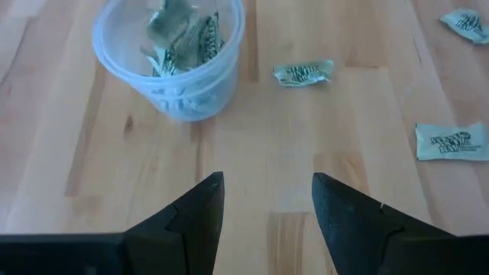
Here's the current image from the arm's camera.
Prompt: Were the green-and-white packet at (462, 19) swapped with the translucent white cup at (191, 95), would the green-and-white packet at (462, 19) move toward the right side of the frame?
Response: No

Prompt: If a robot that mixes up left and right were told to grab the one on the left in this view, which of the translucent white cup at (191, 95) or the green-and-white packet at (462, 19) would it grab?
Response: The green-and-white packet

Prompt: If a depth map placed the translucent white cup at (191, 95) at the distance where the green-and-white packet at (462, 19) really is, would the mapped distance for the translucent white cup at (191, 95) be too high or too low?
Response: Too high

